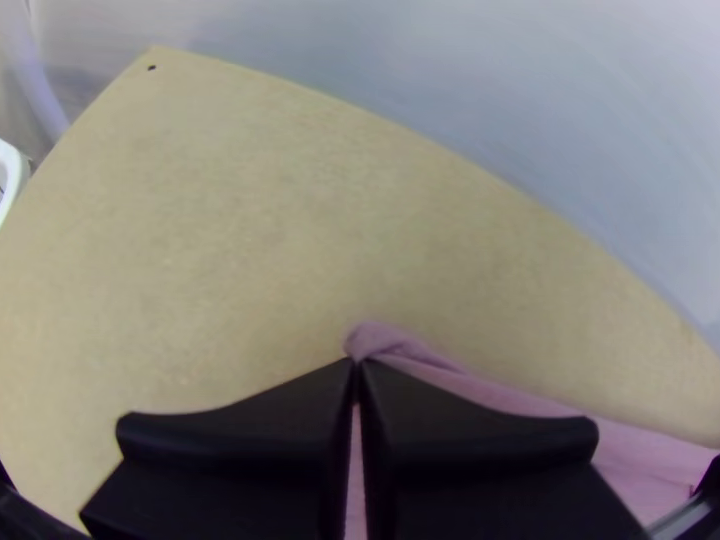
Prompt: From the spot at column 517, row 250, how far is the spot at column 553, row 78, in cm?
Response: Just about 14.3 cm.

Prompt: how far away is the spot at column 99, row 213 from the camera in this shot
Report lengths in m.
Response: Its depth is about 0.154 m.

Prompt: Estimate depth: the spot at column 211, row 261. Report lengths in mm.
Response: 163 mm, roughly.

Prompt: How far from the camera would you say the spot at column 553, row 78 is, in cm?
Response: That's 20.6 cm.

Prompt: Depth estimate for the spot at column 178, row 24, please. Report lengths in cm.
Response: 24.3 cm from the camera.

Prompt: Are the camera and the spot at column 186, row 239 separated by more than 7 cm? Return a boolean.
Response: true

